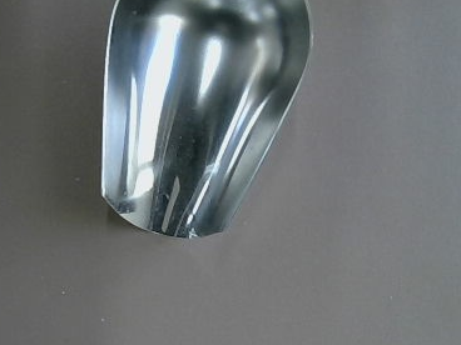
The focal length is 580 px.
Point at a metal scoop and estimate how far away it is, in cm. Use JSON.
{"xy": [202, 98], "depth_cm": 29.3}
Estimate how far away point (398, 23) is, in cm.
31.4
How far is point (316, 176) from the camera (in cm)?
31.7
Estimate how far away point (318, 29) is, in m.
0.32
